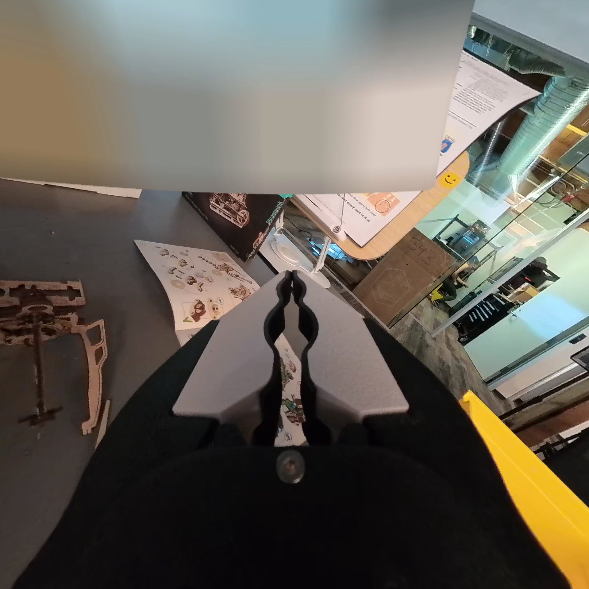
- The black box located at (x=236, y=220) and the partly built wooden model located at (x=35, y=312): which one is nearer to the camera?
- The closer one is the partly built wooden model.
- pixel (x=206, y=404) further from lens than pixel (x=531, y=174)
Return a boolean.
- False
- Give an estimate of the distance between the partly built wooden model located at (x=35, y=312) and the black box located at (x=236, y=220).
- Looks like 31.4 centimetres.
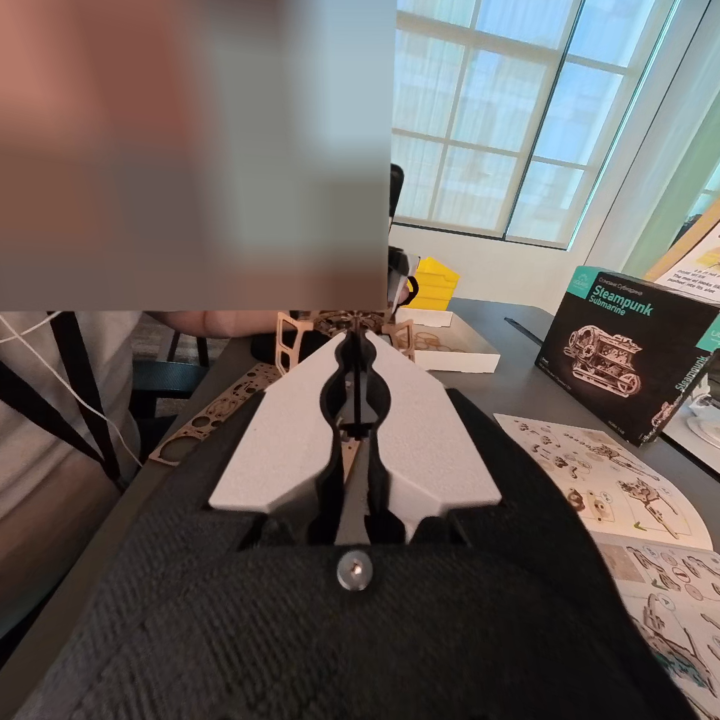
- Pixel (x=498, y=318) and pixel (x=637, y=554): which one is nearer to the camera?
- The closer one is pixel (x=637, y=554).
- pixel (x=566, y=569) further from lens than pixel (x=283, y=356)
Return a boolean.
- False
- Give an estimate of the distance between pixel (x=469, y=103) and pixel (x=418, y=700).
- Looks like 337.0 centimetres.
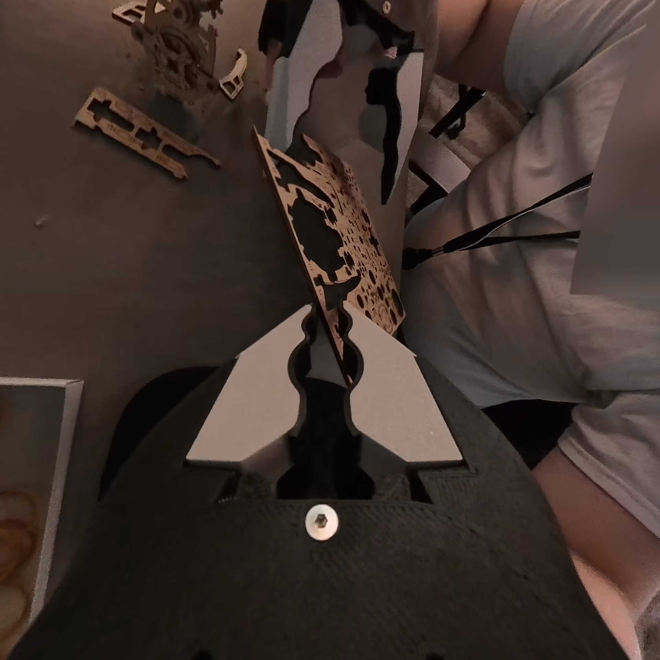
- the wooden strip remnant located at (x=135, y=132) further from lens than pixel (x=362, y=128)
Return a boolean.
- False
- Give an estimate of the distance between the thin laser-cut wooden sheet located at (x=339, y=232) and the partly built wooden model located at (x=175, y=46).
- Looks like 15.9 centimetres.
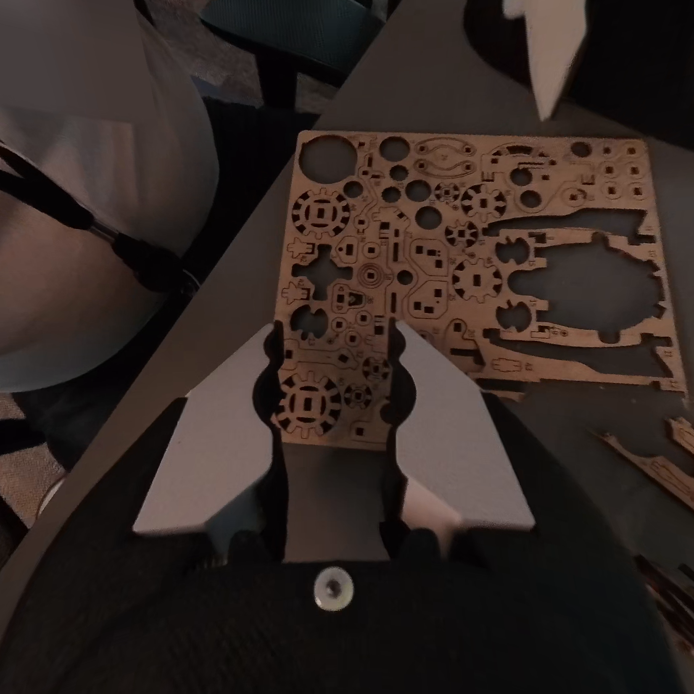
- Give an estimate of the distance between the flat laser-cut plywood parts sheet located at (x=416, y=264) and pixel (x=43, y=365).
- Looks like 26.8 centimetres.
